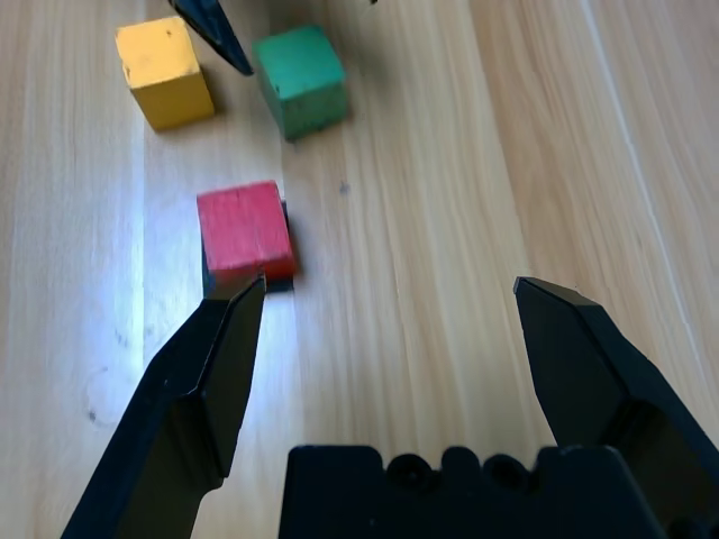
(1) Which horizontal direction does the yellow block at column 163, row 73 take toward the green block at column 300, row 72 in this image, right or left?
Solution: right
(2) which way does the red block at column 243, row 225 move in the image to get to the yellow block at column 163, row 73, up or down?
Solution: up
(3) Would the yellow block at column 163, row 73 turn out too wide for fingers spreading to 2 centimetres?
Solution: yes
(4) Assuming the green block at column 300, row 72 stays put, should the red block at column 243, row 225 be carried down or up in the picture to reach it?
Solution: up
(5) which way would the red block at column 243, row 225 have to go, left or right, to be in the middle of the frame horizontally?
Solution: right
